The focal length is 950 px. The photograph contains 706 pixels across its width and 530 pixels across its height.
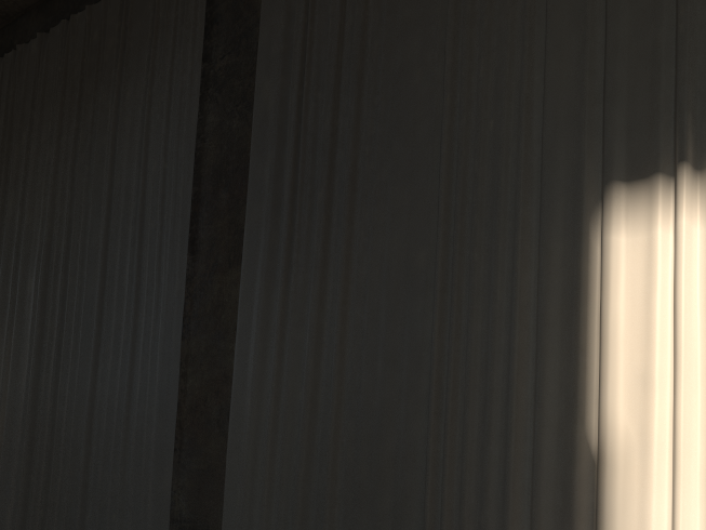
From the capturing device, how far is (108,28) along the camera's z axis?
13.3m

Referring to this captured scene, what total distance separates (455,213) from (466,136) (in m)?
0.71

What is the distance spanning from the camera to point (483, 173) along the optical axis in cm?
868

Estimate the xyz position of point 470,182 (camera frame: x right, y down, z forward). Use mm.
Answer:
(1040, -712, 8785)

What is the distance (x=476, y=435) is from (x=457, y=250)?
166 centimetres

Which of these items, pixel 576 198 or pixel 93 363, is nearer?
pixel 576 198

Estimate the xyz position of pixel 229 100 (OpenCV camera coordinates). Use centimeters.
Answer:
(-145, -189, 1150)

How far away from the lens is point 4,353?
13109 mm

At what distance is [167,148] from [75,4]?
386cm

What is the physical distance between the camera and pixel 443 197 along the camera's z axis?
883 centimetres

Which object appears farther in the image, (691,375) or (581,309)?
(581,309)

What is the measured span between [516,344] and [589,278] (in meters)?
0.78

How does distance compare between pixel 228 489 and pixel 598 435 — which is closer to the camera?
pixel 598 435

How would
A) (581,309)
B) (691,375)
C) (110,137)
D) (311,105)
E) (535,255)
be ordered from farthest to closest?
(110,137) → (311,105) → (535,255) → (581,309) → (691,375)

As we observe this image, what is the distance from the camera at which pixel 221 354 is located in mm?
10525

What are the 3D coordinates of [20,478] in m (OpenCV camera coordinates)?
(-4.47, 2.82, 12.25)

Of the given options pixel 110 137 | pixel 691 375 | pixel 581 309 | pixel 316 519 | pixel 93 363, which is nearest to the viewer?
pixel 691 375

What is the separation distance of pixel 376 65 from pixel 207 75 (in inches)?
112

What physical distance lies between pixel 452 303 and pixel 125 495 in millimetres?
4817

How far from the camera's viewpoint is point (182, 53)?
12014mm

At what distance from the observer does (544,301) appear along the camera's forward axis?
7.90m

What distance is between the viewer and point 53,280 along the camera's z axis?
41.8ft

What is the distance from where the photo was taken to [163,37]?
489 inches
